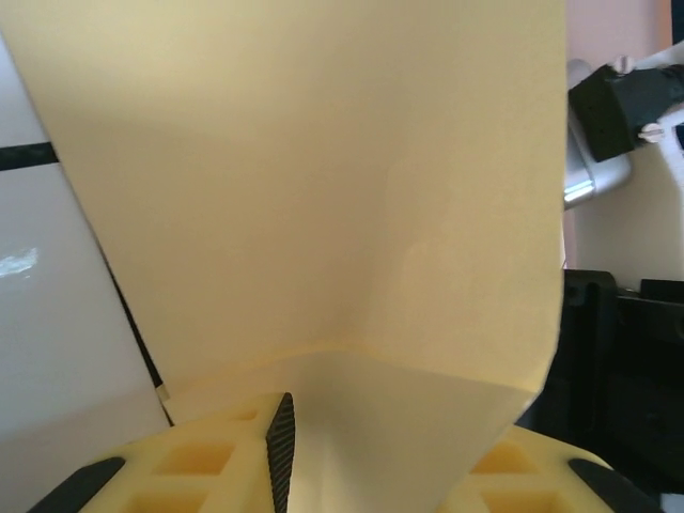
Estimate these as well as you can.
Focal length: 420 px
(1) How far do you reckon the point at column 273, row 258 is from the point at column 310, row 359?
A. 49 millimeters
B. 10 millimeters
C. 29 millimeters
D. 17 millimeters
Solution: C
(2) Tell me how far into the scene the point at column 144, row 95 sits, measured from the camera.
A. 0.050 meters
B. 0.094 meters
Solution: B
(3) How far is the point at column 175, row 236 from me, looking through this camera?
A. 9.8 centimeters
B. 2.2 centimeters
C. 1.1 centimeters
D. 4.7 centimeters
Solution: A
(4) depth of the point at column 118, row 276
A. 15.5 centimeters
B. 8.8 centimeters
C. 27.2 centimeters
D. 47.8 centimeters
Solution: B
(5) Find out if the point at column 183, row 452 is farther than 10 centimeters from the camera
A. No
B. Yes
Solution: A
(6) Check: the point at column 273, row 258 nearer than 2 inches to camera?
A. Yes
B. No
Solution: B
